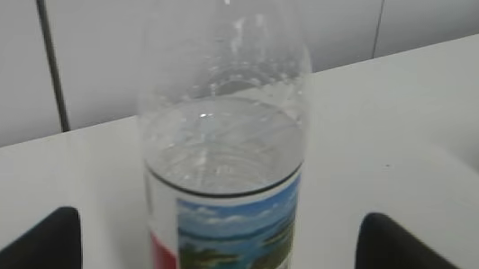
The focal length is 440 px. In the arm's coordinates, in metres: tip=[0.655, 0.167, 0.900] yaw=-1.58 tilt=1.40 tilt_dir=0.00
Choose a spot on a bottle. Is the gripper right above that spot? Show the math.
Bottle: pixel (223, 137)
Going straight down, the gripper lands: below the picture
Offset right in the picture ~ 0.001 m
Offset up in the picture ~ 0.035 m
Picture right, in the arm's axes = (cos(yaw), sin(yaw)) = (cos(-1.58), sin(-1.58)) = (-0.009, -1.000)
Picture up, in the arm's axes = (-sin(yaw), cos(yaw)) = (1.000, -0.009)
Move = offset right * picture right + offset up * picture up = 0.001 * (-0.009, -1.000) + 0.035 * (1.000, -0.009) = (0.035, -0.001) m
Goal = tip + move = (0.655, 0.167) + (0.035, -0.001) = (0.690, 0.166) m
Length of the move = sqrt(0.035**2 + (-0.001)**2) = 0.035 m
Lined up (within 0.02 m)? 0.035 >= 0.02, so no
